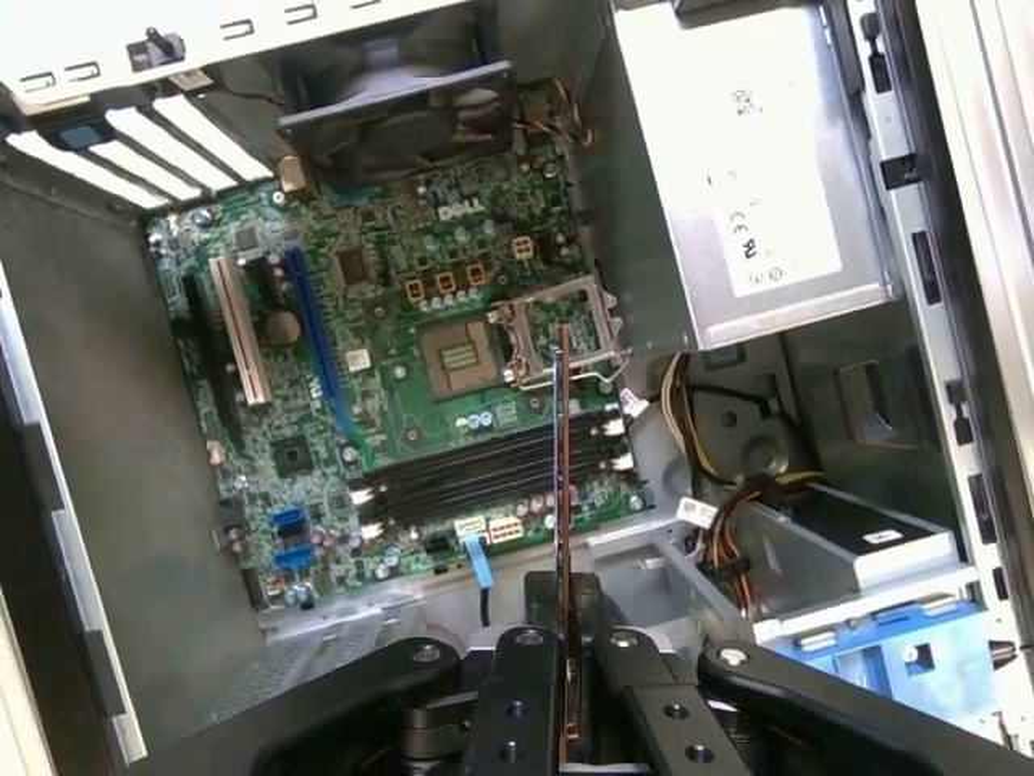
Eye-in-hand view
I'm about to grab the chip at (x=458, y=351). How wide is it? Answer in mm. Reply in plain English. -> The span of the chip at (x=458, y=351) from edge to edge is 39 mm.
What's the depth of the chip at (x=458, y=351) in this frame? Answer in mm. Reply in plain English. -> Measured from the camera, the chip at (x=458, y=351) is 376 mm away.
